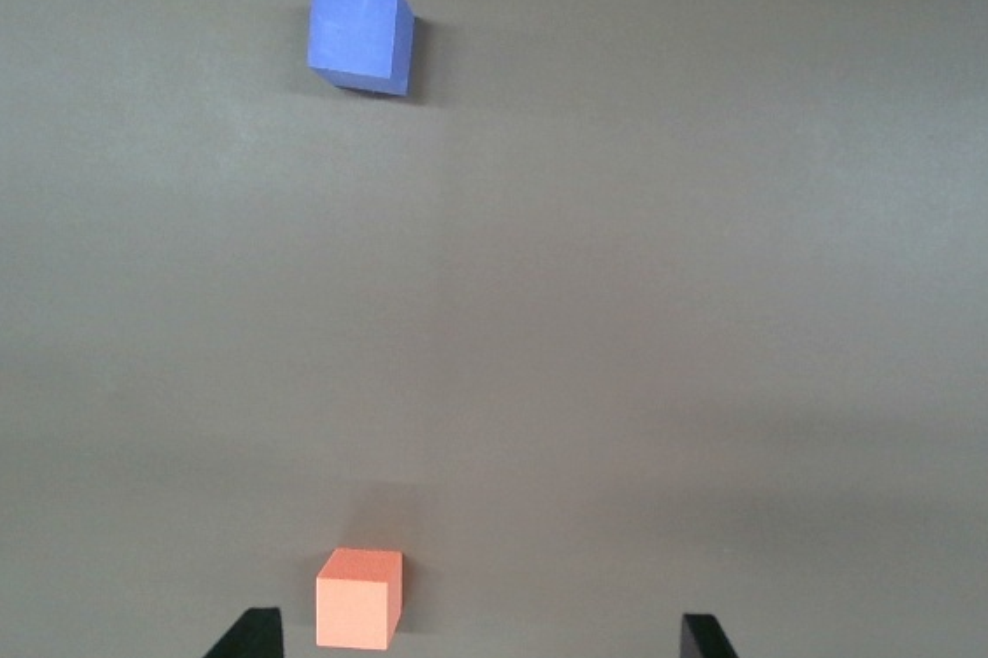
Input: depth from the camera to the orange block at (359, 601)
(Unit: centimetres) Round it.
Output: 56 centimetres
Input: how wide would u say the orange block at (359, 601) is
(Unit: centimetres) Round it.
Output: 7 centimetres
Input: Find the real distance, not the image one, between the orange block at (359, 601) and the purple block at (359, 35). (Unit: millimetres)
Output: 434 millimetres
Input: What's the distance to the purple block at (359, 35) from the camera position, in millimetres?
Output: 471 millimetres
